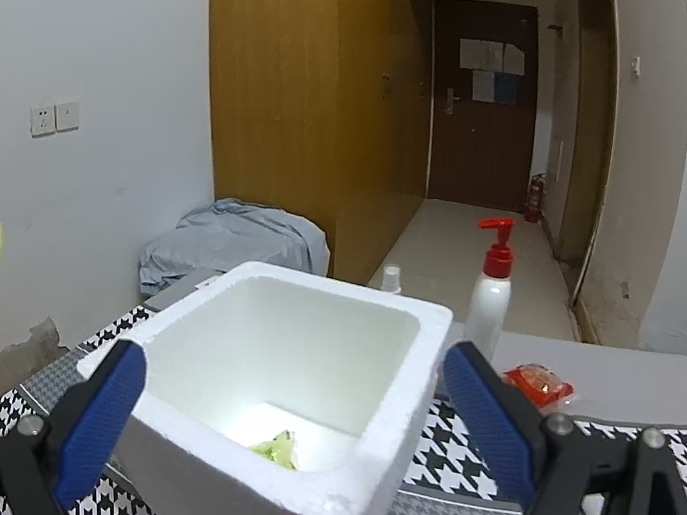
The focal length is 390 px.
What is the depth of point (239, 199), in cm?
170.8
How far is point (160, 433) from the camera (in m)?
0.15
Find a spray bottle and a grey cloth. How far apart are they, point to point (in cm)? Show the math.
Spray bottle: at (489, 302), depth ~ 31.3 cm
Grey cloth: at (221, 234), depth ~ 145.9 cm
Difference in the image plane ~ 45.7 cm
Depth difference = 145.9 - 31.3 = 114.6 cm
Straight-line distance = sqrt(difference in the image plane**2 + depth difference**2) = sqrt(45.7**2 + 114.6**2) = 123.4 cm
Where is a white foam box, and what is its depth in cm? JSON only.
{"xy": [270, 350], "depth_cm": 31.8}
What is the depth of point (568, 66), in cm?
221.3
